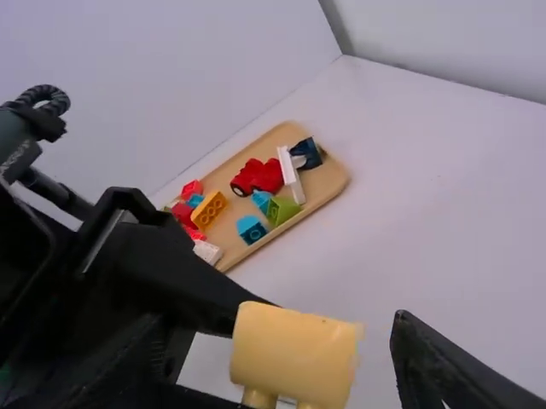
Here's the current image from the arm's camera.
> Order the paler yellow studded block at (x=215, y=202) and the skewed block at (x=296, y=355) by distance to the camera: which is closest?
The skewed block
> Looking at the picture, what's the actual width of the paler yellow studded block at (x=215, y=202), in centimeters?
3.4 cm
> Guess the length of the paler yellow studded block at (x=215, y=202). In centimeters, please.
6.2 cm
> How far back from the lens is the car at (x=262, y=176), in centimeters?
48.5 cm
